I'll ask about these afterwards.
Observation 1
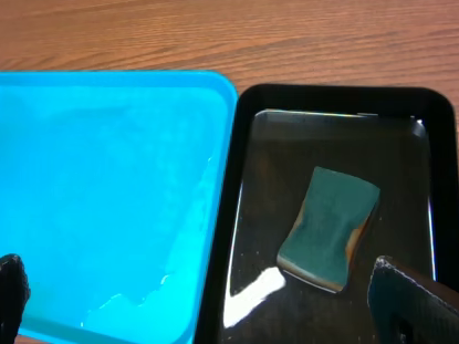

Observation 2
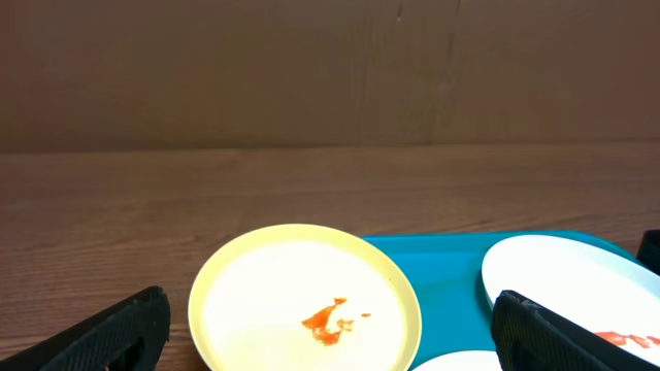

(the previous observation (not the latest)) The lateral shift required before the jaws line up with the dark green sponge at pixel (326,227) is 10.6 centimetres to the right.
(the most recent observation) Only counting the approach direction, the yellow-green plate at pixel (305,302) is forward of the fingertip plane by 14.8 centimetres.
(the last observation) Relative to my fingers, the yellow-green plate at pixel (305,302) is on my left.
